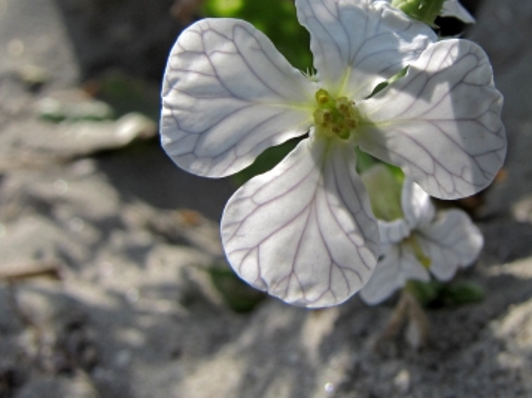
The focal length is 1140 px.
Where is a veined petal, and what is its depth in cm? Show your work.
Location: (304, 227)
Edges: (282, 298), (330, 140)
Apparent size = √((330 − 282)² + (298 − 140)²) = 165 px
Real size ≈ 1.6 cm
Depth = focal length × real size / apparent size = 1140 × 1.6 / 165 = 11.1 cm
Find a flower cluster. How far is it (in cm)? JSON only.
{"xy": [337, 118], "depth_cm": 11.3}
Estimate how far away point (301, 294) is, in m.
0.108
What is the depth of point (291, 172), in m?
0.112
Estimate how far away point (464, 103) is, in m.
0.107
